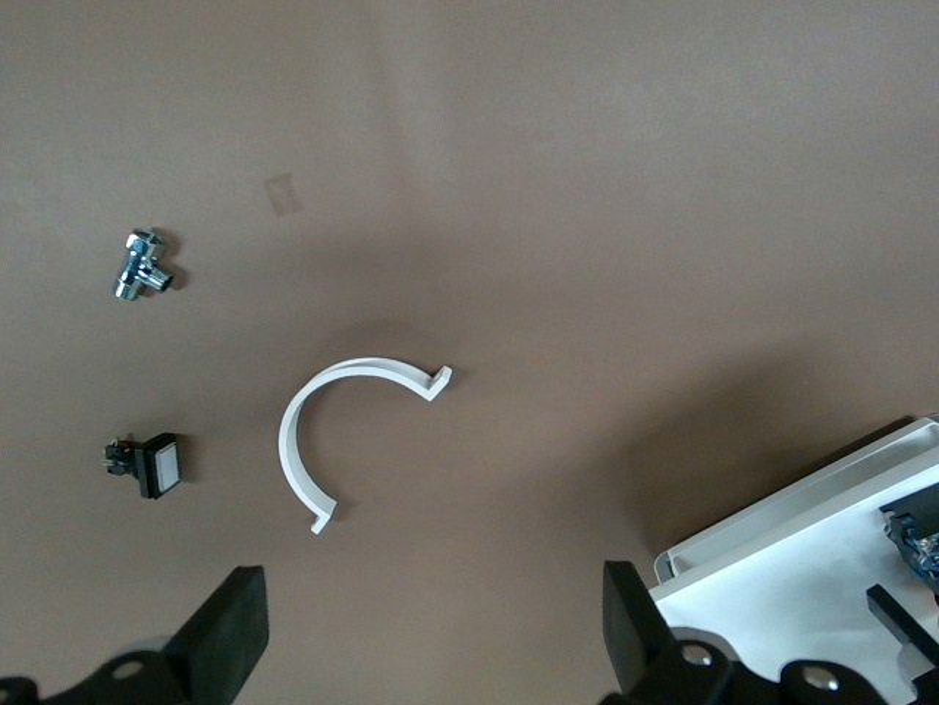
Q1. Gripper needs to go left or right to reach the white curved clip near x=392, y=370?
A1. Confirmed: left.

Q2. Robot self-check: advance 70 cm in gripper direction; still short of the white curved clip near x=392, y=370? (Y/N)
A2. N

